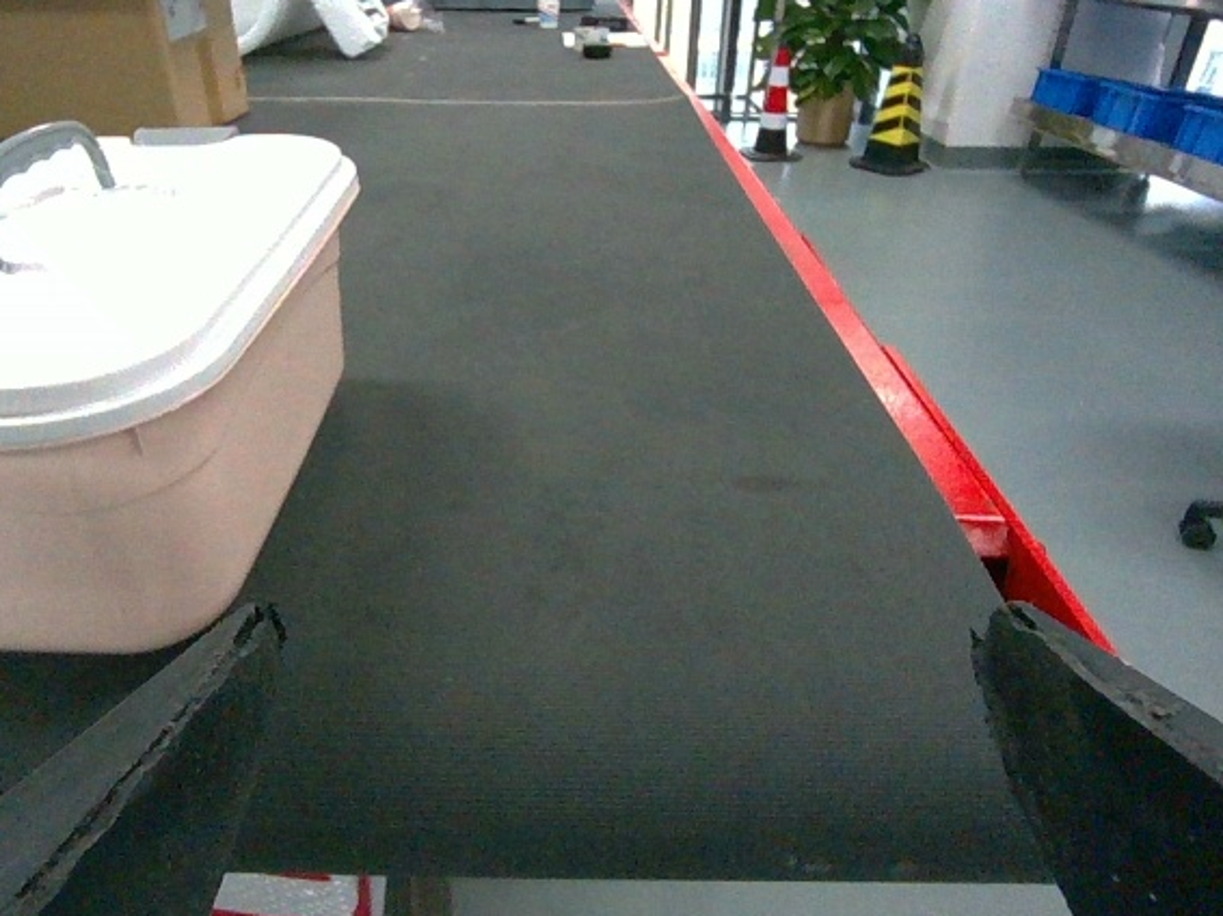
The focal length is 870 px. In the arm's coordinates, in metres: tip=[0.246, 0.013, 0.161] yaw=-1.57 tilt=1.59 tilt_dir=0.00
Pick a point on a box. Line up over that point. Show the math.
Box: at (78, 521)
Where the gripper would land: below the image
Error right in the image: about -0.182 m
Error up in the image: about 0.181 m
Image right, in the arm's axes = (cos(yaw), sin(yaw)) = (cos(-1.57), sin(-1.57)) = (0.001, -1.000)
Image up, in the arm's axes = (-sin(yaw), cos(yaw)) = (1.000, 0.001)
Move = error right * image right + error up * image up = -0.182 * (0.001, -1.000) + 0.181 * (1.000, 0.001) = (0.181, 0.182) m
New position = tip + move = (0.246, 0.013) + (0.181, 0.182) = (0.427, 0.195) m
Distance to move = sqrt(0.181^2 + 0.182^2) = 0.257 m
Lined up before moving (within 0.02 m)? 0.257 >= 0.02, so no
